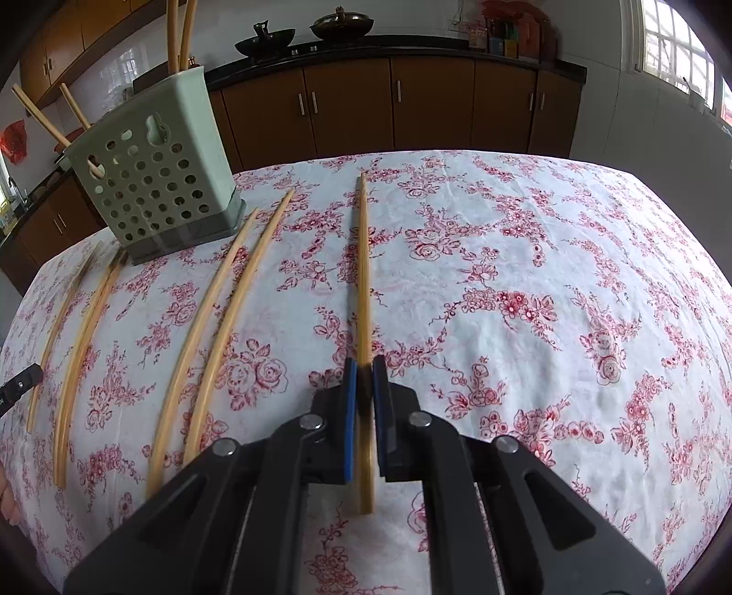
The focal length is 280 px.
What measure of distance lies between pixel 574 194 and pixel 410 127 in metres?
1.150

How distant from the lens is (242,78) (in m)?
0.842

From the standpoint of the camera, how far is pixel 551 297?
148 mm

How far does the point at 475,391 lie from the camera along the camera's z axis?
0.118 metres

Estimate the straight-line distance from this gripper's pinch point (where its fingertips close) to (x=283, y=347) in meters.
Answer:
0.046

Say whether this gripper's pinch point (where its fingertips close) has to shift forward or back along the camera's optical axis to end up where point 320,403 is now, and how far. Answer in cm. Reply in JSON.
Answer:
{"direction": "back", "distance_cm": 3.6}

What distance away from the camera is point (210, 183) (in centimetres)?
17.5

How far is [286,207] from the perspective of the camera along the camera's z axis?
0.757 ft

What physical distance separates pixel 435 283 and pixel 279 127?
1260 millimetres

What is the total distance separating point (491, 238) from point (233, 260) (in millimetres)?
190

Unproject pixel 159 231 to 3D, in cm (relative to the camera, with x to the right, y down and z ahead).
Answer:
(-17.7, -5.8, 19.1)

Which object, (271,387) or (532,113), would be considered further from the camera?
(532,113)

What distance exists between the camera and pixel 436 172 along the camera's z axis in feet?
0.842

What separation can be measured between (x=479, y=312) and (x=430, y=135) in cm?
134.0

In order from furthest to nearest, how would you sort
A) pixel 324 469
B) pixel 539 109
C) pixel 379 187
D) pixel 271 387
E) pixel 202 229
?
pixel 539 109, pixel 379 187, pixel 202 229, pixel 271 387, pixel 324 469

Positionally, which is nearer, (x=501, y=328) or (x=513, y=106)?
(x=501, y=328)

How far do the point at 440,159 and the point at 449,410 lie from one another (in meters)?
0.265

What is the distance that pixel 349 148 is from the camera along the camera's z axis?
1.204 metres

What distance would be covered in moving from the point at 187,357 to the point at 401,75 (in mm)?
1318

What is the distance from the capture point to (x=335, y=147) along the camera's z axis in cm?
119.3

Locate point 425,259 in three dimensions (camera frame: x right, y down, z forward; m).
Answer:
(0.039, -0.025, 0.176)

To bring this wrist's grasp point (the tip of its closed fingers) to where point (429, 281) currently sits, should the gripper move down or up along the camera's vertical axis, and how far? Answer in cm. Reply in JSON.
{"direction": "up", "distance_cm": 4.7}

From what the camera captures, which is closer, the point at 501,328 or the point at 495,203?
the point at 501,328

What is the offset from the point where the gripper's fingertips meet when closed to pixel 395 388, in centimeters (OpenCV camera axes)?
(1.0, -0.3, -2.9)

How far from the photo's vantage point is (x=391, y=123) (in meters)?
1.128

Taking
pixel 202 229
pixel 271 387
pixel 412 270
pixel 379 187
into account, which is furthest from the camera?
pixel 379 187

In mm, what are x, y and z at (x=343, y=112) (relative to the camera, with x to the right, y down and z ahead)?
(-94, -832, 1060)
